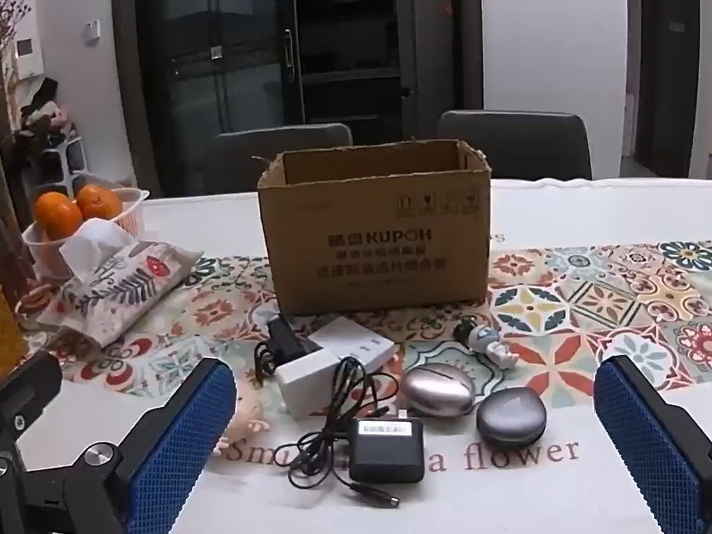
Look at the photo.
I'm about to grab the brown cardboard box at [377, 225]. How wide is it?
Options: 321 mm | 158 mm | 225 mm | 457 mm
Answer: 225 mm
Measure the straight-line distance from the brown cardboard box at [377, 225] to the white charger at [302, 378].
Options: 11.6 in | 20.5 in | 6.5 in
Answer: 6.5 in
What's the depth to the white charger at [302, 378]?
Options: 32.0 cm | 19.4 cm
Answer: 32.0 cm
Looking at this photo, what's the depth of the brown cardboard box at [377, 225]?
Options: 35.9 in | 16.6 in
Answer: 16.6 in
